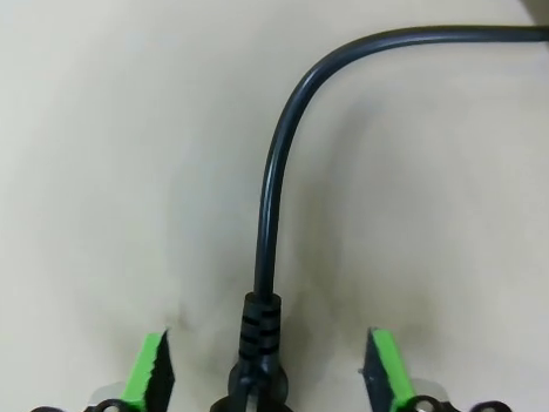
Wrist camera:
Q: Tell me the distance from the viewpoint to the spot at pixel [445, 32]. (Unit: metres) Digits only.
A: 0.144
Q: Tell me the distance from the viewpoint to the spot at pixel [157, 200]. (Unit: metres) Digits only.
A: 0.165
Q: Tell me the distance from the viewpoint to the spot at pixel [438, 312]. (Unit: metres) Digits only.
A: 0.159
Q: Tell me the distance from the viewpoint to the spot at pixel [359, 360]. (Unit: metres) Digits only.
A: 0.162
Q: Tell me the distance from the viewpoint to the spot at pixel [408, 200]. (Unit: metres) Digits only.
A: 0.158
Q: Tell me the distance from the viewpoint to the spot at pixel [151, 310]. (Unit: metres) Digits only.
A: 0.167
